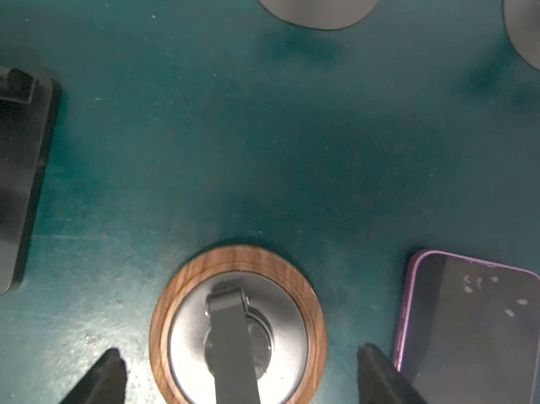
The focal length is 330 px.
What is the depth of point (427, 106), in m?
0.192
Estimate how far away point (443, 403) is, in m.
0.179
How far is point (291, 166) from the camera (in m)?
0.189
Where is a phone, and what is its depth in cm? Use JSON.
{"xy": [468, 341], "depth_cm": 18.1}
